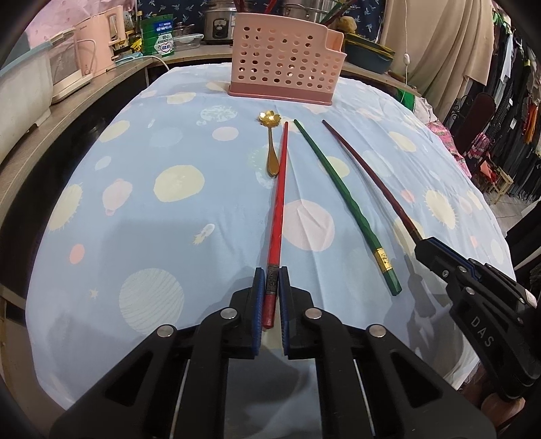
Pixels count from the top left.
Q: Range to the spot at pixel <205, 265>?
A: 13.1cm
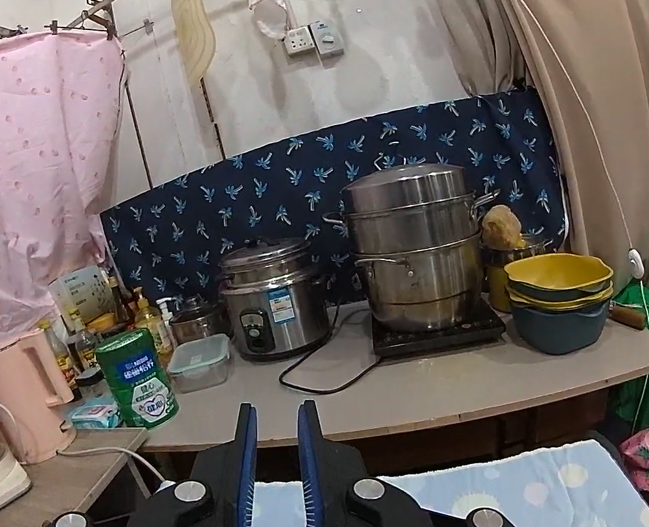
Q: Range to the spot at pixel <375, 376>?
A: 72.2cm
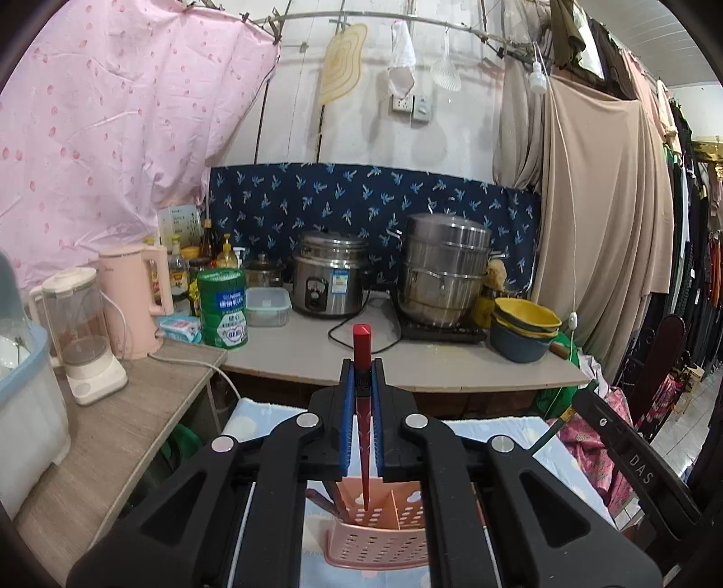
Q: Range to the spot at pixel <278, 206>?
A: 105.4cm
